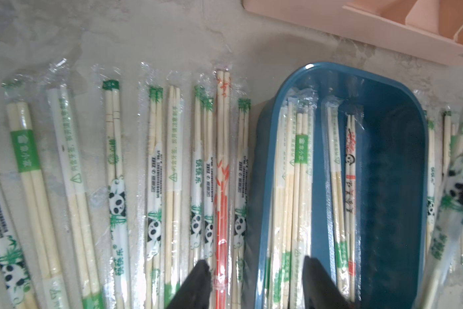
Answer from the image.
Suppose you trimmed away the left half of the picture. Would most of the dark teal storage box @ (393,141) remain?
yes

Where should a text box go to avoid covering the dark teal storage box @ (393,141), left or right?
left

